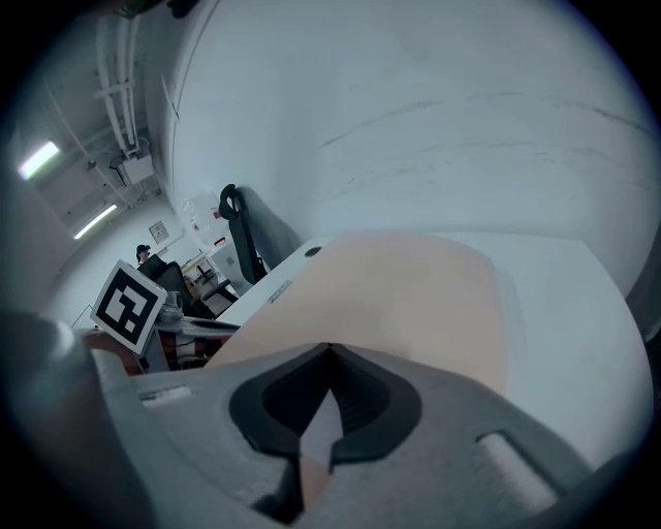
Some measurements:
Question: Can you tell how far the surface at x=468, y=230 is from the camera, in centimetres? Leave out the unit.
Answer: 32.3

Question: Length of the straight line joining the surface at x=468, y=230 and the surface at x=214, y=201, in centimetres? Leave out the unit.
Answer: 156.7

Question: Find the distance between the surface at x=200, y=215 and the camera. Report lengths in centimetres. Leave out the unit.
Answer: 100.0

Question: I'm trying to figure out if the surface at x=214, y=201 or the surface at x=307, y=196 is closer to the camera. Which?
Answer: surface at x=307, y=196

